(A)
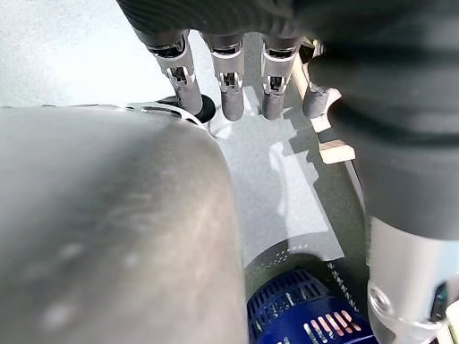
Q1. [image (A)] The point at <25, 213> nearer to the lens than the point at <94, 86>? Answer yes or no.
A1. yes

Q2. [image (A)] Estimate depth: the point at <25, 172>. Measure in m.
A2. It's about 0.118 metres away.

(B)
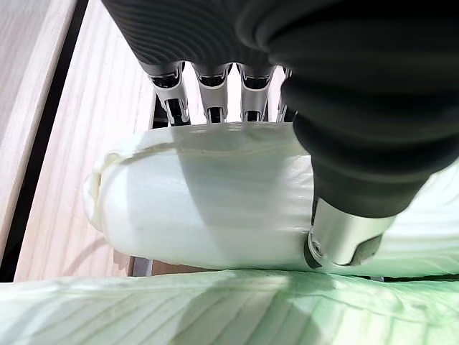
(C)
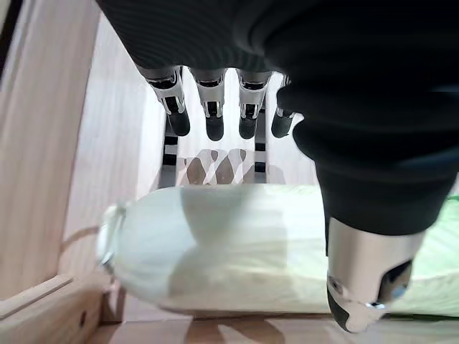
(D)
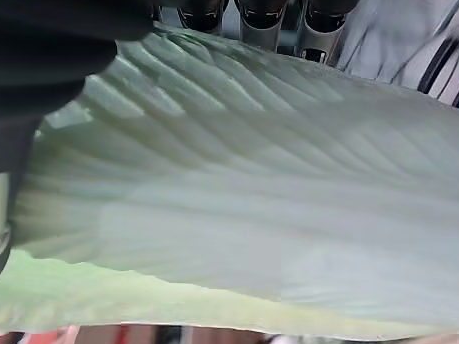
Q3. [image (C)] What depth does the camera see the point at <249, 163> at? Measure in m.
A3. That's 0.220 metres.

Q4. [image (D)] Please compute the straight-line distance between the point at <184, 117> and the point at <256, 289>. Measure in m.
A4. Roughly 0.060 metres in a straight line.

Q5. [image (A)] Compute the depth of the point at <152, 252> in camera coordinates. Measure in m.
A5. Its depth is about 0.110 metres.

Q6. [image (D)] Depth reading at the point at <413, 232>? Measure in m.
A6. Maybe 0.103 metres.

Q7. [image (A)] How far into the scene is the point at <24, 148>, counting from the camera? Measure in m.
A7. Somewhere near 0.128 metres.

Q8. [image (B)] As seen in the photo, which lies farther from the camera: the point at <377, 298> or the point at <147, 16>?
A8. The point at <377, 298> is the more distant one.

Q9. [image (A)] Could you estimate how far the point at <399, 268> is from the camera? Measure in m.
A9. Estimated at 0.075 metres.

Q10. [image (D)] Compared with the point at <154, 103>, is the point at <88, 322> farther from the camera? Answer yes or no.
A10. yes

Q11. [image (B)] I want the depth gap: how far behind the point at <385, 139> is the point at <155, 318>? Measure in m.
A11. 0.050 metres, approximately.

